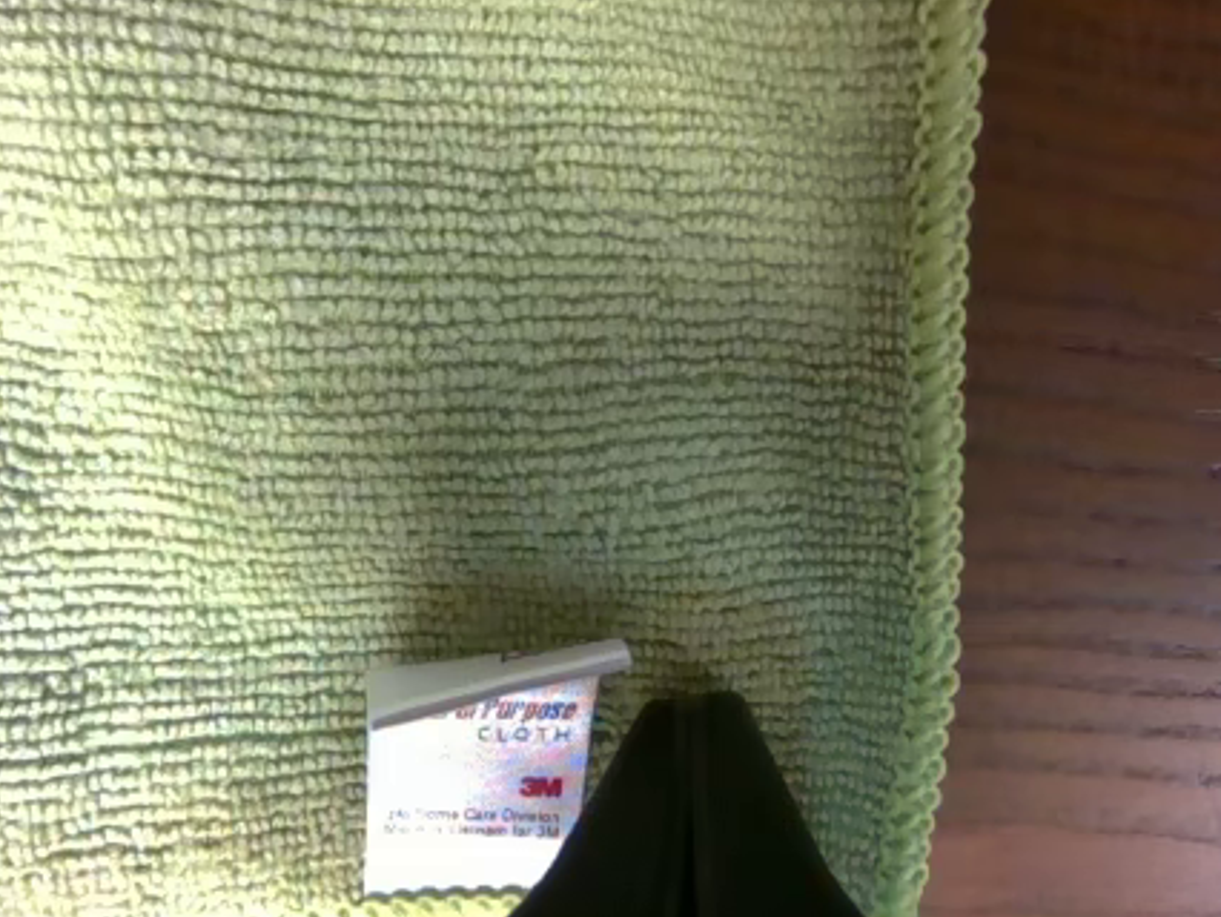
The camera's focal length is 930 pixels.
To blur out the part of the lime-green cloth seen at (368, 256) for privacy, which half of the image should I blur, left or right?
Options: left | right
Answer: left
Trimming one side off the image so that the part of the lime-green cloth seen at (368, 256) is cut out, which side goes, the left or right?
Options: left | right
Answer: left
